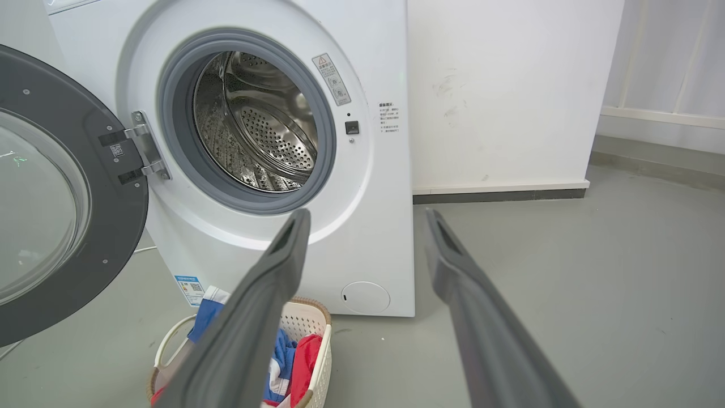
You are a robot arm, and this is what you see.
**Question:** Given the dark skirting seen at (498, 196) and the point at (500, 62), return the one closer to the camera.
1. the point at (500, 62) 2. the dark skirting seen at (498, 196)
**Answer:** 1

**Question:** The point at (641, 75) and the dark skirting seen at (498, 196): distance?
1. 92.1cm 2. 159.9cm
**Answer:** 1

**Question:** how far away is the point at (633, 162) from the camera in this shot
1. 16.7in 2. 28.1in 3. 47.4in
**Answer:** 3

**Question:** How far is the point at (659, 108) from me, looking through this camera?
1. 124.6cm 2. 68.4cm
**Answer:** 1

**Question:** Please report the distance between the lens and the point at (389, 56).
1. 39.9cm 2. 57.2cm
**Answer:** 1

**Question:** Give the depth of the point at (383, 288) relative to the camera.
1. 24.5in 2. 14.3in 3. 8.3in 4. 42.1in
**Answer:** 1

